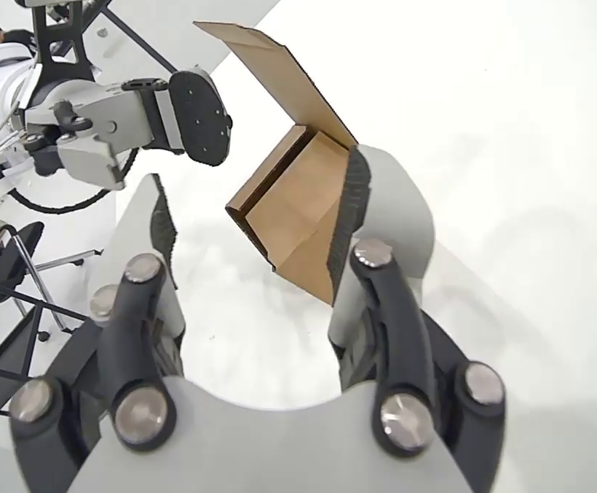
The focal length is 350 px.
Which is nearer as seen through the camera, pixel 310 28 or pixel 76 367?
pixel 76 367

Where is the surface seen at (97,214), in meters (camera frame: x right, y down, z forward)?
(-1.430, -0.204, 2.363)

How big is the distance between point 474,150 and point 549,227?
73 millimetres

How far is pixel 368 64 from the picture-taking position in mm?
351

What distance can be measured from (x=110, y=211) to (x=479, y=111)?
2.458 m

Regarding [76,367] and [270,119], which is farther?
[270,119]

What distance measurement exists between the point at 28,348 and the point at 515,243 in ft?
5.002

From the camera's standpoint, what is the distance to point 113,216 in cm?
220.1

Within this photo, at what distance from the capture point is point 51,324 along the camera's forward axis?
77.15 inches

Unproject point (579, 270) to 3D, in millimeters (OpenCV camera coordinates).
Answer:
(140, 13, 180)

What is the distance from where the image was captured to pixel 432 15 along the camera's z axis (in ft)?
1.052

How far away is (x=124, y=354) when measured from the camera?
69 millimetres

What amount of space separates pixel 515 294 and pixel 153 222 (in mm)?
187

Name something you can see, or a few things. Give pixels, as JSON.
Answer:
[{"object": "carton", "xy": [298, 192]}]

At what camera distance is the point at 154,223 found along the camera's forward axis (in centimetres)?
9.6

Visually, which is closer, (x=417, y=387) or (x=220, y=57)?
(x=417, y=387)

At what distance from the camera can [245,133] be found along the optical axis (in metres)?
0.446

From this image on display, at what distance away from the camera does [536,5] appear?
0.248m
